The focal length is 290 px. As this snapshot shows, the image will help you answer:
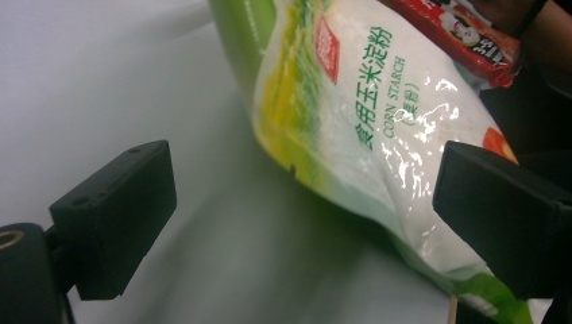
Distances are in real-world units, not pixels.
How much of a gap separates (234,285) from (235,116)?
8.5 centimetres

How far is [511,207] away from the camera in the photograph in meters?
0.069

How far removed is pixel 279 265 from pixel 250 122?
0.076 metres

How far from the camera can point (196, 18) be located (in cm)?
18.8

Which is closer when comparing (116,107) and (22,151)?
(22,151)

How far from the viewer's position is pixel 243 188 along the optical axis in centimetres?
13.5

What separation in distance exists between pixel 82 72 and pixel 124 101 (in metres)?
0.024

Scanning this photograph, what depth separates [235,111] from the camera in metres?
0.158

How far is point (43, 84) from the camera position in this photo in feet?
0.405

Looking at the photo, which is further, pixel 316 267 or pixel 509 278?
pixel 316 267

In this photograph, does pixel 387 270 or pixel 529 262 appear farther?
pixel 387 270

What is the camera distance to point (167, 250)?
10.8cm

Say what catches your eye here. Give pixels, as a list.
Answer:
- bag (351, 127)

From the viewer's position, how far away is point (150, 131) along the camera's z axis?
0.431 feet

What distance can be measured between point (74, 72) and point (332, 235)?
141 mm

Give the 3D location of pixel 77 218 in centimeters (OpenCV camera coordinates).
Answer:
(-4.1, 1.1, 5.7)

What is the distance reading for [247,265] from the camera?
4.58 inches

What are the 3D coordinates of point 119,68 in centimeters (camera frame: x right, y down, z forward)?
(-8.2, -4.6, 14.4)
